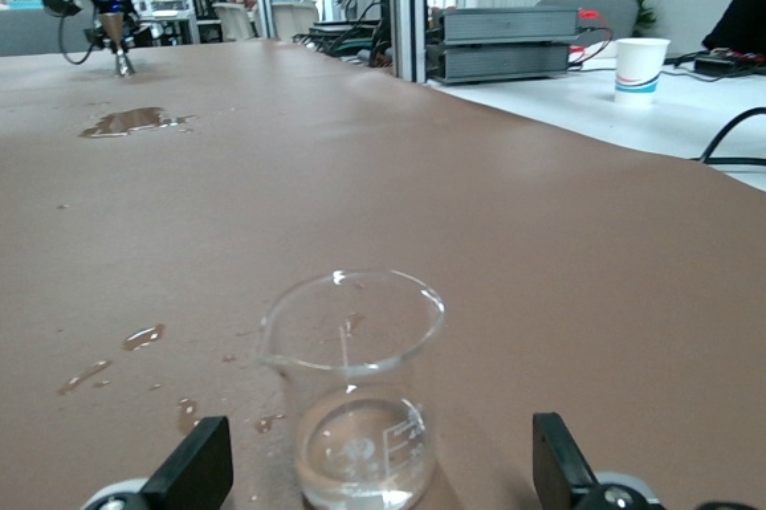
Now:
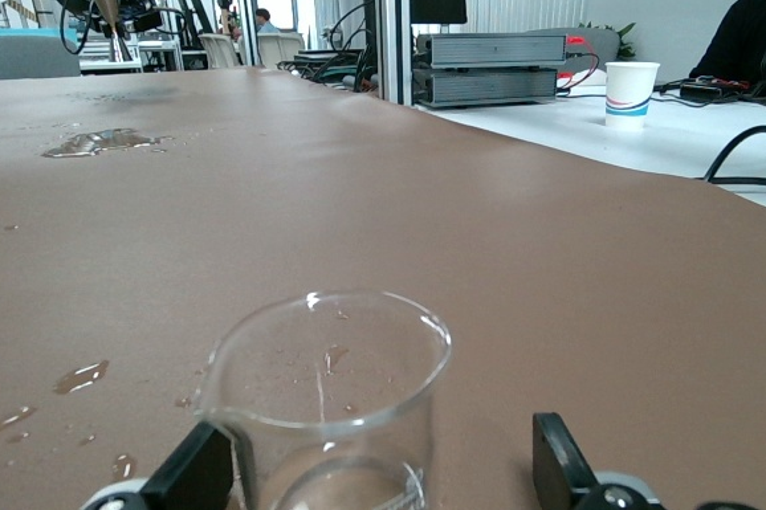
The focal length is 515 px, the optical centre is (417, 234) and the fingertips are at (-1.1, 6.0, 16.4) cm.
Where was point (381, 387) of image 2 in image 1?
[391, 347]
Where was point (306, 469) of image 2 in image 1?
[333, 407]
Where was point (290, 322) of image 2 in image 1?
[320, 294]
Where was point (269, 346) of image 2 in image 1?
[304, 313]
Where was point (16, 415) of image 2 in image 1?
[95, 367]
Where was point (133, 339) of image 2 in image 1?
[182, 306]
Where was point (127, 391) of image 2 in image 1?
[183, 349]
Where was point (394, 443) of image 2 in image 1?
[400, 389]
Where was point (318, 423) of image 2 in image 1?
[343, 366]
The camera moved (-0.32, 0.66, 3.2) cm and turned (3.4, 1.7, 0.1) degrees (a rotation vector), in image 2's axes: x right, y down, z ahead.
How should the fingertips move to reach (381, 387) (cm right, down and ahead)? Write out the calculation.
In image 1: (391, 347)
Lens distortion: small
With the camera's turn undone = (391, 347) rotated by (-3.4, -1.7, -0.1) degrees = (375, 380)
Parallax in y = 380 - 387 = -7 px, too small to triangulate
Depth by eye ~ 18.7 cm
Right of the camera = (x - centre x) * depth / focal length = (381 - 417) * 18.7 / 515 = -1.3 cm
Down from the camera = (y - centre y) * depth / focal length = (387 - 234) * 18.7 / 515 = 5.6 cm
From the fingertips = (right, down, depth) - fingertips = (-1.3, 5.6, 18.7) - (-1.1, 6.0, 16.4) = (-0.2, -0.4, 2.3) cm
Is that point where the fingertips would close? no
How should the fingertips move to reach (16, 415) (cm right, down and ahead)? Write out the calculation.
In image 1: (95, 367)
Lens distortion: small
With the camera's turn undone = (95, 367) rotated by (-3.4, -1.7, -0.1) degrees = (68, 404)
Parallax in x = 68 - 16 = 52 px
Pixels from centre = 68 - 417 = -349 px
Depth = (focal length * move right - pixels from centre * move ahead) / parallax = (515 * (-0.32) - (-349) * 3.2) / 52 = (-164.8 - (-1116.8)) / 52 = 952 / 52 = 18.3 cm
Right of the camera ~ -14.4 cm
Down from the camera ~ 6.6 cm
From the fingertips = (right, down, depth) - fingertips = (-14.4, 6.6, 18.3) - (-1.1, 6.0, 16.4) = (-13.3, 0.6, 1.9) cm
Is that point where the fingertips would close? no
